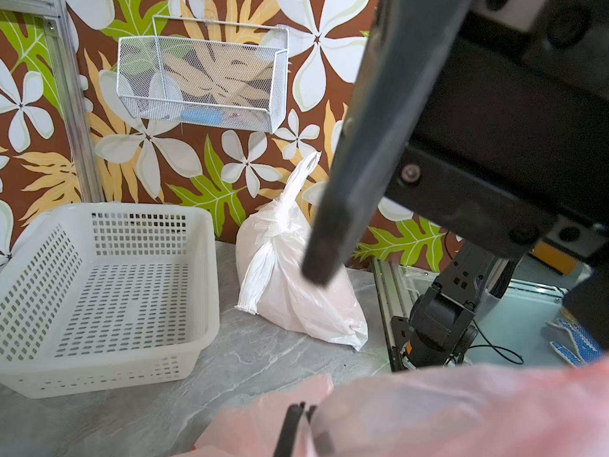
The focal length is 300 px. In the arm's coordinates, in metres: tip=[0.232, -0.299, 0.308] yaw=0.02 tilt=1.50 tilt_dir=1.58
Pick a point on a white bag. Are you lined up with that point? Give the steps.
White bag: pixel (319, 312)
Where the gripper would land, going straight down: (302, 424)
Gap right in the image ≈ 0.064 m
Gap up in the image ≈ 0.314 m
Image right, in the arm's axes = (cos(yaw), sin(yaw)) = (cos(0.02), sin(0.02)) = (1.000, 0.020)
Image up, in the arm's axes = (-sin(yaw), cos(yaw)) = (-0.020, 1.000)
Move = gap right × image right + gap up × image up = 0.064 × (1.000, 0.020) + 0.314 × (-0.020, 1.000) = (0.058, 0.315) m
Target = tip + move = (0.232, -0.299) + (0.058, 0.315) = (0.290, 0.016) m
Distance to move = √(0.058² + 0.315²) = 0.320 m
Lined up (within 0.02 m)? 0.320 ≥ 0.02, so no
